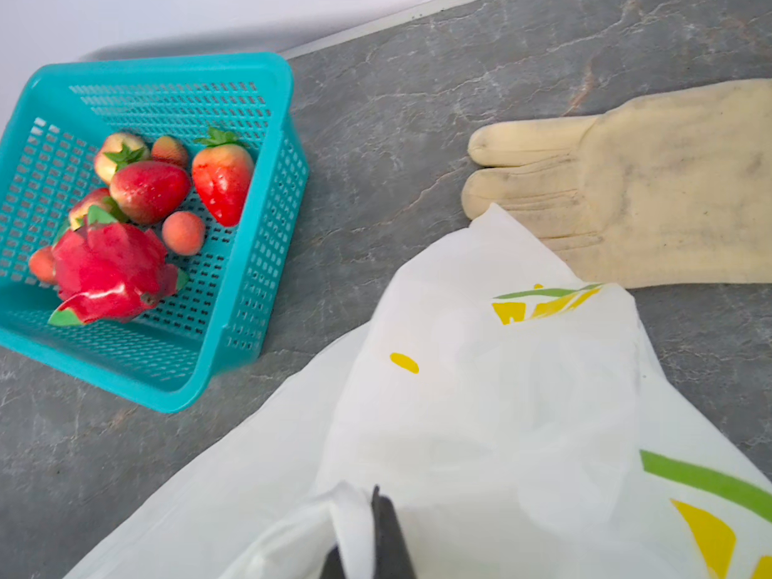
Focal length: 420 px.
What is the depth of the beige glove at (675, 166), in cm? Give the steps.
Physical size ≈ 13.0 cm
Edges: (670, 92), (685, 282)
Size in the image = √((685 - 670)² + (282 - 92)²) = 191 px
Depth = focal length · physical size / size in the image = 420 · 13.0 / 191 = 28.6 cm
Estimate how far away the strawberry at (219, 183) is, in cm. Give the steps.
Physical size ≈ 7.9 cm
Edges: (213, 216), (230, 132)
Size in the image = √((230 - 213)² + (216 - 132)²) = 86 px
Depth = focal length · physical size / size in the image = 420 · 7.9 / 86 = 38.6 cm
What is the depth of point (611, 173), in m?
0.31
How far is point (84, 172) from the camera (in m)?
0.50
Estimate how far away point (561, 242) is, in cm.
31.0
